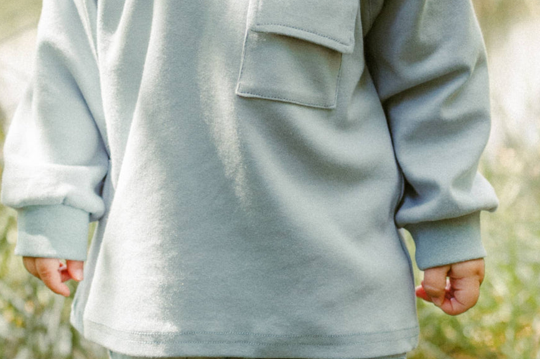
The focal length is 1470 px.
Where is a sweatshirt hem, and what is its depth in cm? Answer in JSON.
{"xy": [252, 343], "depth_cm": 124.3}
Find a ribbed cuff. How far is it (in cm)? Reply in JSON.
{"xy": [447, 240], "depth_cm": 130.8}
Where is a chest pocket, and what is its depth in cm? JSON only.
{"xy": [297, 37], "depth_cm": 125.2}
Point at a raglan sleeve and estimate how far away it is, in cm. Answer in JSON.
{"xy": [429, 74], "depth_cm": 129.7}
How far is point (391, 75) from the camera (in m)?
1.316
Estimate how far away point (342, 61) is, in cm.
128.4
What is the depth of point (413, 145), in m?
1.316
